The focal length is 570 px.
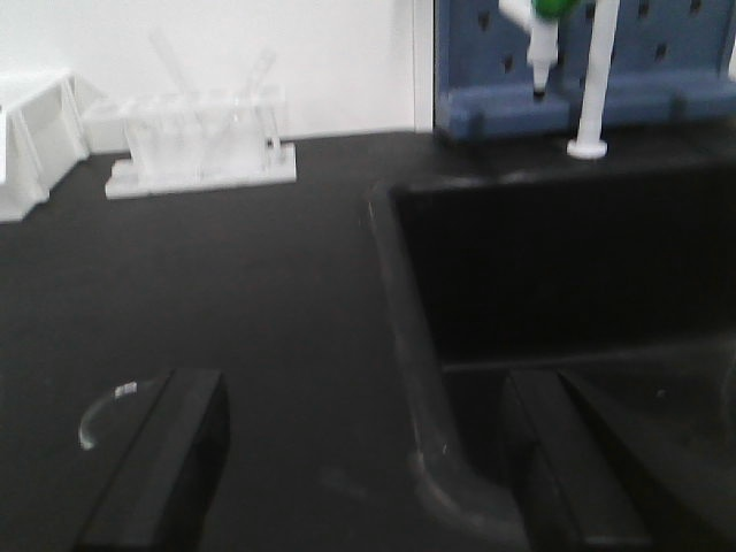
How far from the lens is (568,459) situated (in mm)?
90

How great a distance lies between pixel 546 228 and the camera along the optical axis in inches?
26.22

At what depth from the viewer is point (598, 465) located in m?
0.090

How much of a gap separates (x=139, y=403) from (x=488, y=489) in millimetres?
236

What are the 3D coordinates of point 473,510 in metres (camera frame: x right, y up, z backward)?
(0.052, -0.126, -0.285)

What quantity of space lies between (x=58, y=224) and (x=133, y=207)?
7.6cm

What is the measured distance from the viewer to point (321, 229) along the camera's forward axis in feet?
1.846

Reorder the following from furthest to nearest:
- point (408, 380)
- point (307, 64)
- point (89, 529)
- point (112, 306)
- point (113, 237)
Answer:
1. point (307, 64)
2. point (113, 237)
3. point (112, 306)
4. point (408, 380)
5. point (89, 529)

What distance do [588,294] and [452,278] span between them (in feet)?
0.573

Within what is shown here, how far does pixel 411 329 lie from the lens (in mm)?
416

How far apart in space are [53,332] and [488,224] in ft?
1.469

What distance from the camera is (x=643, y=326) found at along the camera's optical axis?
743mm

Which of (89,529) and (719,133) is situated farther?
(719,133)

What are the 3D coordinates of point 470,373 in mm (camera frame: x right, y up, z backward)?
(134, -153, -745)

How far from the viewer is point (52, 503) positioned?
7.7 cm

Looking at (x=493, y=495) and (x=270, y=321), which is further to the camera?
(x=270, y=321)

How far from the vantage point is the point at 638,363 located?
0.739 meters

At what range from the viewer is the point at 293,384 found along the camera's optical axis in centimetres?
37.4

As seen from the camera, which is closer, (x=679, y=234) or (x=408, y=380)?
(x=408, y=380)

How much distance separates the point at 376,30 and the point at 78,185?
16.54 inches

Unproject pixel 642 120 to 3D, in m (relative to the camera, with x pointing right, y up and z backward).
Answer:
(0.342, 0.169, -0.719)

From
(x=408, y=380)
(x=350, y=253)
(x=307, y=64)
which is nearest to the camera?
(x=408, y=380)

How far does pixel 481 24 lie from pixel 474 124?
135 millimetres
